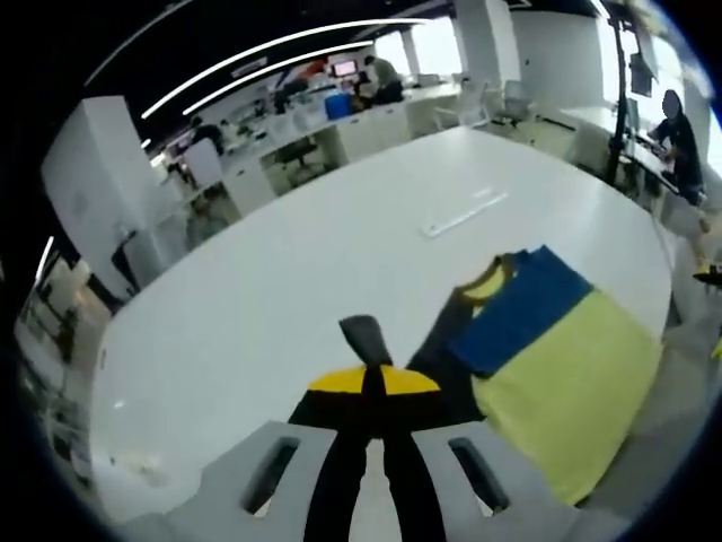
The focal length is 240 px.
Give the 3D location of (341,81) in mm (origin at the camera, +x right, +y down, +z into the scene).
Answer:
(-636, -3948, 4052)

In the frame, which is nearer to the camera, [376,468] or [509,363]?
[376,468]

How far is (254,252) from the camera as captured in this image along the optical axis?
678mm

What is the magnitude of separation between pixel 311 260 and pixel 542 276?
516mm

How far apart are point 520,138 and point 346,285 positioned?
3715 mm

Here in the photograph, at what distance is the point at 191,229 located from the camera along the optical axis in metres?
1.946

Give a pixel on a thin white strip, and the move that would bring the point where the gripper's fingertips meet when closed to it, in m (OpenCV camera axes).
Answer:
(464,212), offset (0.240, -0.182, 0.443)

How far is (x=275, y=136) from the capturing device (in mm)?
1848

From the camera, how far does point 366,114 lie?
6.599 ft

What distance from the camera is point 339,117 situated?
2.046 metres

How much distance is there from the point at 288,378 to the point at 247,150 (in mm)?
2635

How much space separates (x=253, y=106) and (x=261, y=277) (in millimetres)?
6265

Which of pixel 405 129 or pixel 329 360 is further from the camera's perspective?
pixel 405 129

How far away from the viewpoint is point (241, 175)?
6.046 ft

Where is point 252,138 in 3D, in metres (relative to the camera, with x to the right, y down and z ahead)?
(-2.348, -2.501, 3.850)

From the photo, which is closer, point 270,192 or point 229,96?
point 270,192

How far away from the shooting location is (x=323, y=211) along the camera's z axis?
2.405 ft

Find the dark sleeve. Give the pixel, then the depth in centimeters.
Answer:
(447, 346), 34.4 centimeters

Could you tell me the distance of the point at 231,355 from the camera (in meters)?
0.426
